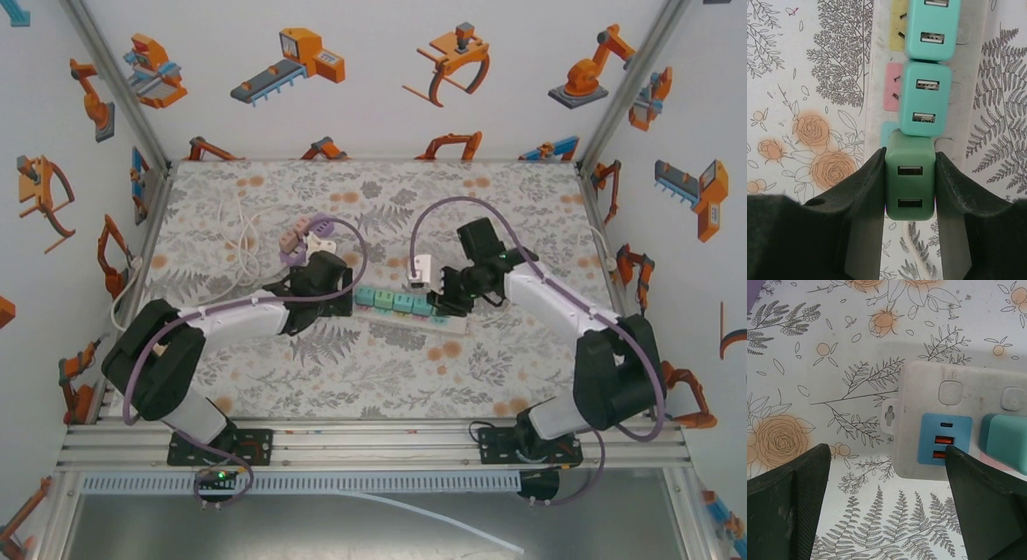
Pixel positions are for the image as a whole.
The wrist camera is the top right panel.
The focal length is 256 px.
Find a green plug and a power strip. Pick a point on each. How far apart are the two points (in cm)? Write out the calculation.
Green plug: at (909, 193), depth ≈ 12.8 cm
Power strip: at (929, 102), depth ≈ 13.7 cm
Offset in the image plane ≈ 4.8 cm
Depth offset = 13.7 − 12.8 = 0.9 cm
Straight-line distance = √(offset in the image plane² + depth offset²) = √(4.8² + 0.9²) = 4.9 cm
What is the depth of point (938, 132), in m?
0.14
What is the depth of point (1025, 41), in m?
0.21
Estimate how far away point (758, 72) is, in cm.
19.8
